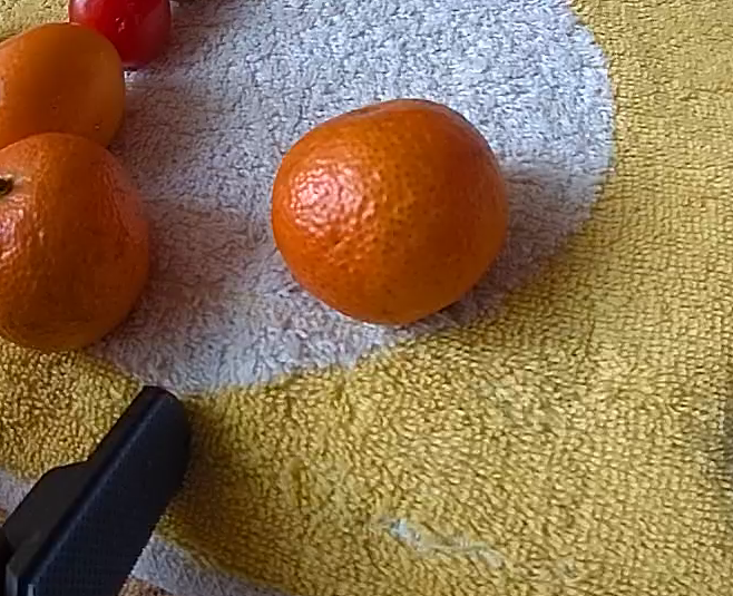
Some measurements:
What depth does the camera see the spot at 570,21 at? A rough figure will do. 15 centimeters.
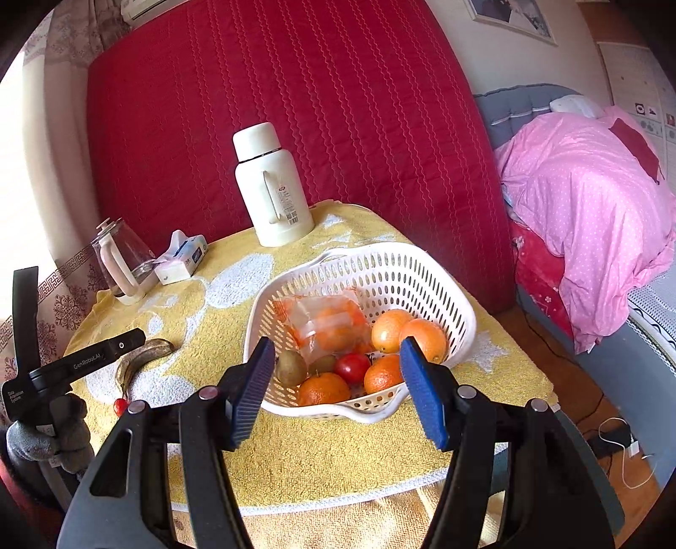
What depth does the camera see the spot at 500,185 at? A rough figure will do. 93 centimeters.
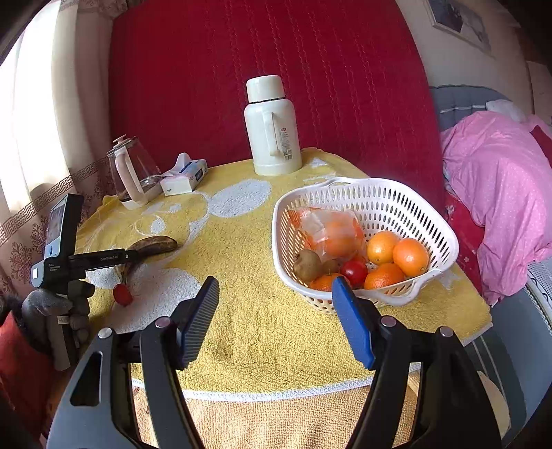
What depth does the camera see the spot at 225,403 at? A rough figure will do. 12 centimeters.
